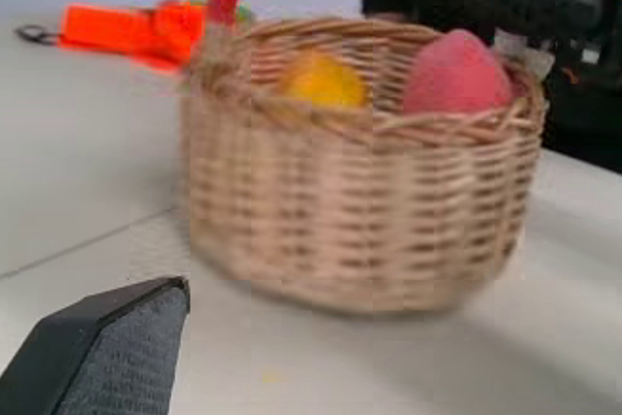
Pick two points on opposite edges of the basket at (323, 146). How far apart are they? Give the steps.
Real size ≈ 18.0 cm
Opposite edges: (181, 109), (525, 201)
Apparent size = √((525 − 181)² + (201 − 109)²) = 356 px
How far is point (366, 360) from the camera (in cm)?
34.7
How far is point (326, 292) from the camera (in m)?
0.364
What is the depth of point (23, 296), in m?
0.343
